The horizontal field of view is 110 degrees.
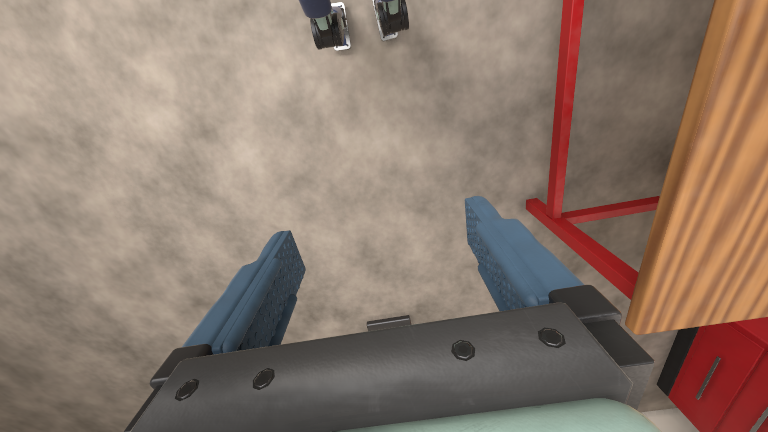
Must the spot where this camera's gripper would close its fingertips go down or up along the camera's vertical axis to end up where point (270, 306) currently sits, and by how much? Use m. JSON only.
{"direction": "down", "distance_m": 0.027}

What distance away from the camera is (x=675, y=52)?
3.923 ft

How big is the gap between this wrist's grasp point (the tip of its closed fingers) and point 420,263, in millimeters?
1559

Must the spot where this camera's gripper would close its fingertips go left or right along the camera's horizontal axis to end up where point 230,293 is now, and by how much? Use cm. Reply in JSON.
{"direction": "left", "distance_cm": 5.8}

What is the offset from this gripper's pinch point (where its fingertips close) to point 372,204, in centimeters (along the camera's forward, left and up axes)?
(133.8, 6.1, 7.4)

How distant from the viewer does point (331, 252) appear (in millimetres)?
1623

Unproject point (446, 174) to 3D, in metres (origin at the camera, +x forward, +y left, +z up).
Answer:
(1.423, -0.326, 0.216)

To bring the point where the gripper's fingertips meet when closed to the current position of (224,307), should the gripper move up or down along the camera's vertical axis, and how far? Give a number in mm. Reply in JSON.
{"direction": "down", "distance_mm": 22}

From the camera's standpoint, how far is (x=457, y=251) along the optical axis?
5.369ft

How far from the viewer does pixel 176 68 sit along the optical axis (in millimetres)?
1189

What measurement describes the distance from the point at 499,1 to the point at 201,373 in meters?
1.47

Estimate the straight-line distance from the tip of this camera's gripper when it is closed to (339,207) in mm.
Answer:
1365

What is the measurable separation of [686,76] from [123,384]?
4023 mm

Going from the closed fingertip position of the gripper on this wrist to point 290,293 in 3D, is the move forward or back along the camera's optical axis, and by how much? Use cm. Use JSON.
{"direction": "back", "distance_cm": 1.8}

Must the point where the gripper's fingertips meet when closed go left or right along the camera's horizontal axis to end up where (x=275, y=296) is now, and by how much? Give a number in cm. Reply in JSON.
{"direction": "left", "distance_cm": 4.6}

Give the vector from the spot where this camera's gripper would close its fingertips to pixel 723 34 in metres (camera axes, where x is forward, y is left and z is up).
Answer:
(0.340, -0.616, 0.339)

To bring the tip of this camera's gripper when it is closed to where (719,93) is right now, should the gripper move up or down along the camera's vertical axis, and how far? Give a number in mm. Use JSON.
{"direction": "up", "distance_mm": 248}

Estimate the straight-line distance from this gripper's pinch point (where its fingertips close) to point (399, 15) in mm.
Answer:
816

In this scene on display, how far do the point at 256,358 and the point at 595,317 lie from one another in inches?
3.25

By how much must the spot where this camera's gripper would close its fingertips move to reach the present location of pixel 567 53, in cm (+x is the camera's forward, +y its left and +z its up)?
(83.1, -66.4, 59.7)
